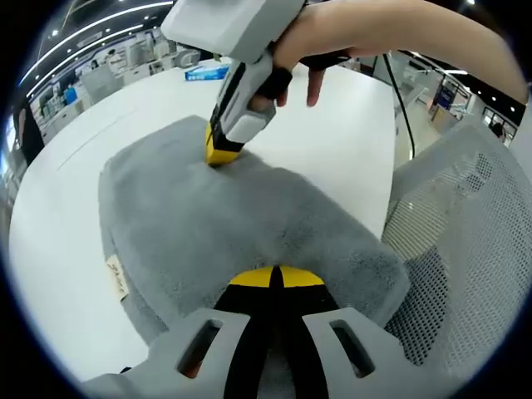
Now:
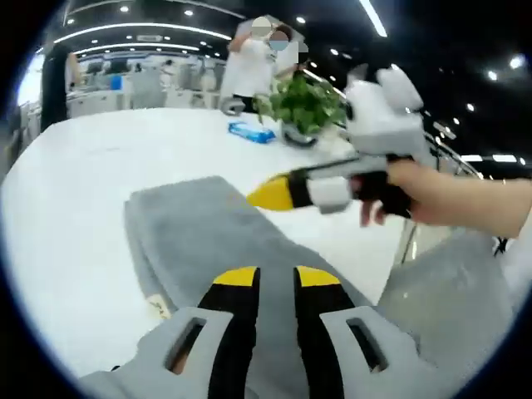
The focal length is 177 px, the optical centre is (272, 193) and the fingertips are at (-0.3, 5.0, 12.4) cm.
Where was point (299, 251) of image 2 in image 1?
[279, 173]
